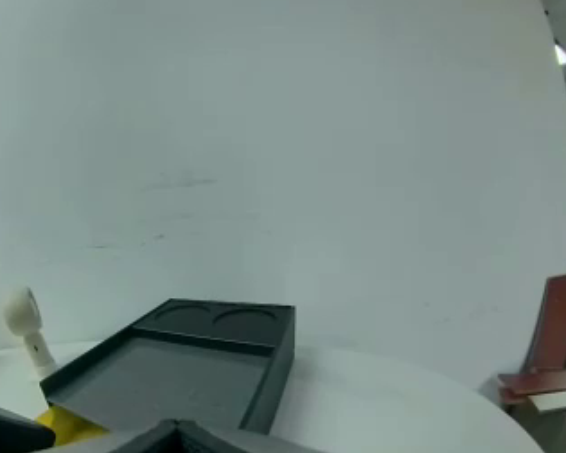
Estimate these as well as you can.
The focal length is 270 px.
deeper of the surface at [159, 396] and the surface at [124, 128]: the surface at [124, 128]
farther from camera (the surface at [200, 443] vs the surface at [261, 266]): the surface at [261, 266]
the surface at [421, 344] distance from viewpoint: 66.8 centimetres
